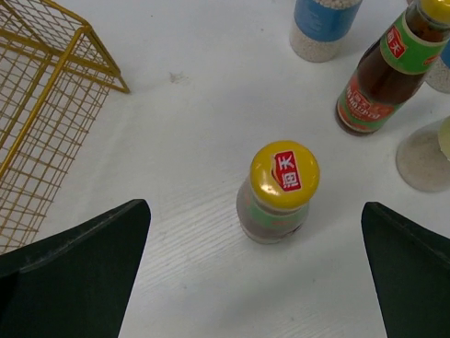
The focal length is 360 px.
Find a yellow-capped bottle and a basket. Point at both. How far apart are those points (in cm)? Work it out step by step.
Yellow-capped bottle: at (279, 187), depth: about 16.1 cm
Basket: at (54, 113), depth: about 36.0 cm
Difference across the image: about 23.0 cm
Depth difference = 36.0 - 16.1 = 19.9 cm
Total distance = sqrt(difference across the image^2 + depth difference^2) = sqrt(23.0^2 + 19.9^2) = 30.4 cm
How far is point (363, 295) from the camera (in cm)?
33.4
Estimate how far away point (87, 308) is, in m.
0.101
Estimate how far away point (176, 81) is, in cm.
37.5
